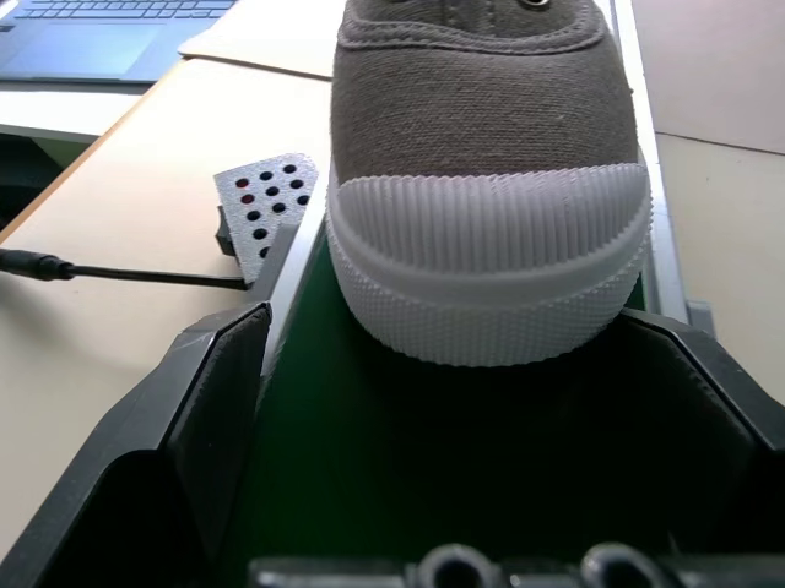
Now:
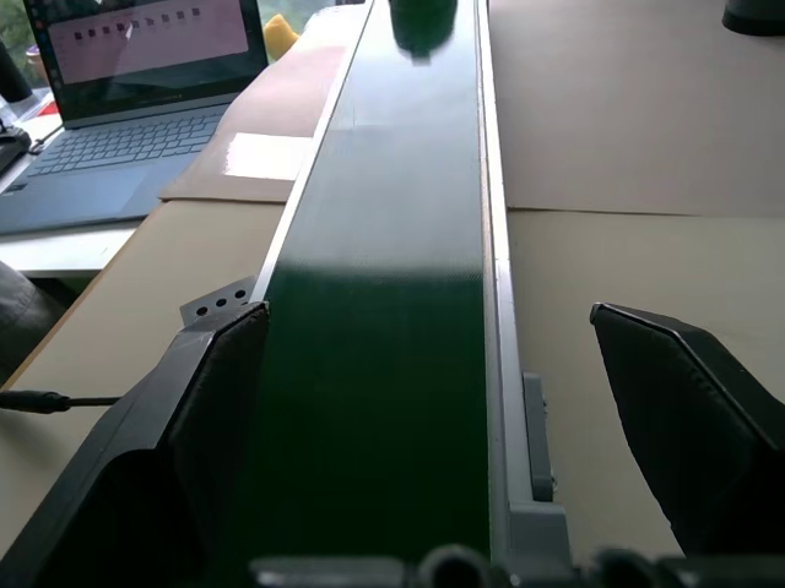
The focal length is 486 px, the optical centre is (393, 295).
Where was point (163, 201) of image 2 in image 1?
[184, 58]
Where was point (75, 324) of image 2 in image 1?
[77, 185]
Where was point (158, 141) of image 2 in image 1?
[171, 0]
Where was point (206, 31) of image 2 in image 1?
out of view
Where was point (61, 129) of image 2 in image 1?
out of view
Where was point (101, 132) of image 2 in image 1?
out of view
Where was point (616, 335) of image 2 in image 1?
on the gripper
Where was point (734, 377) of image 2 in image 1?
on the gripper
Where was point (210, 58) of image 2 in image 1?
out of view
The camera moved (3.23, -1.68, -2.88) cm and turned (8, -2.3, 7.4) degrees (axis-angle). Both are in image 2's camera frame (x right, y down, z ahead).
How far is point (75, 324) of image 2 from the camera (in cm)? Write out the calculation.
Match in image 1: (77, 185)
Lens distortion: small
Without the rotation = (77, 185) rotated by (-8, 2.3, -7.4) degrees = (102, 295)
Shift in y = 295 - 324 = -29 px
Pixels from centre = 295 - 295 = 0 px
Depth = (focal length * move down - pixels from centre * move ahead) / shift = (486 * (-1.68) - 0 * (-2.88)) / (-29) = (-816.48 - 0) / (-29) = -816.48 / (-29) = 28.2 cm
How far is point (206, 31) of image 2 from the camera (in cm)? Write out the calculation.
Match in image 1: out of view, so can't triangulate
Estimated depth: about 51.3 cm
